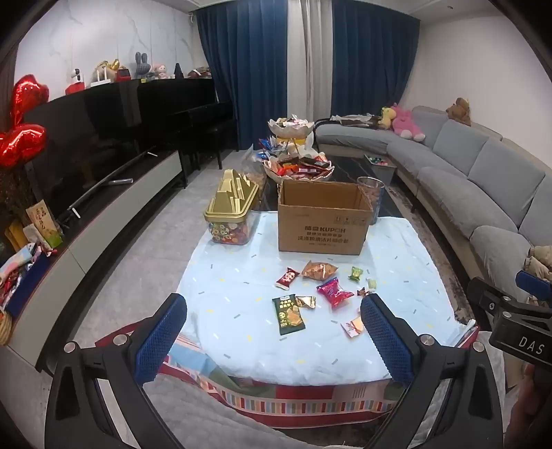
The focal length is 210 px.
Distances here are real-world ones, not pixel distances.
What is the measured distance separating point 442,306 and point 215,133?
2216 mm

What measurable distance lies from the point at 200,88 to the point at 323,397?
290.7 cm

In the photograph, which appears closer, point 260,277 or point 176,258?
point 260,277

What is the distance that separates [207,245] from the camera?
60.9 cm

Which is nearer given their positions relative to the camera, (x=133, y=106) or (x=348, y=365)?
(x=348, y=365)

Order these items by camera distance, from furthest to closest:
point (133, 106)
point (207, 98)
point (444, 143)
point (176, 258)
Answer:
1. point (207, 98)
2. point (444, 143)
3. point (133, 106)
4. point (176, 258)

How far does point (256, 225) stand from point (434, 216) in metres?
1.216

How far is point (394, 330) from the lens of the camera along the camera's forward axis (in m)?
0.072

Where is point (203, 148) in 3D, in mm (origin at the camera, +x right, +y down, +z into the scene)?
(-762, -939, 2088)

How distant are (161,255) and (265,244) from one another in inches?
34.65

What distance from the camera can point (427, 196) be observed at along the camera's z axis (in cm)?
118.0

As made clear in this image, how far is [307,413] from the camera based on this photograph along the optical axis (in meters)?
0.353

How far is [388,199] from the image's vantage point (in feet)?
2.705

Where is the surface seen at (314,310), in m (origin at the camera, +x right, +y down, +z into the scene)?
(0.089, 0.165, 0.436)

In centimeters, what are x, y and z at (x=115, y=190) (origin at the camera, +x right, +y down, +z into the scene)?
(-104.9, -29.6, 110.2)

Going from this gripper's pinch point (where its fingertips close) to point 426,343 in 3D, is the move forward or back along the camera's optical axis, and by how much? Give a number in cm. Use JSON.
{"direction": "back", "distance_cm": 7.1}

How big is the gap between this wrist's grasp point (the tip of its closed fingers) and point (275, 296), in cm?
35.5

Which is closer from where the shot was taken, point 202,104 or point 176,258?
point 176,258

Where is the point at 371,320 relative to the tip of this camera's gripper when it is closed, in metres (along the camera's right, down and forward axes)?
(0.050, 0.009, -0.038)

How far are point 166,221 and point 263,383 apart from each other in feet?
4.657

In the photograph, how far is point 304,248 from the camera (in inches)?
22.26

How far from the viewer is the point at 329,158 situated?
1.214 m

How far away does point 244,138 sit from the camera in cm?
270.6

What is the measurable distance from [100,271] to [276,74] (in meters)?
2.773

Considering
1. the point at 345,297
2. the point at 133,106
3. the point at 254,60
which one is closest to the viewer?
the point at 345,297

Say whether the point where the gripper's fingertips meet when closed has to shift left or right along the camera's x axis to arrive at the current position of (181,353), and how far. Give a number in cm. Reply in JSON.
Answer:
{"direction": "left", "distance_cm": 17.2}

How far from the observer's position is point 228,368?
33.8 cm
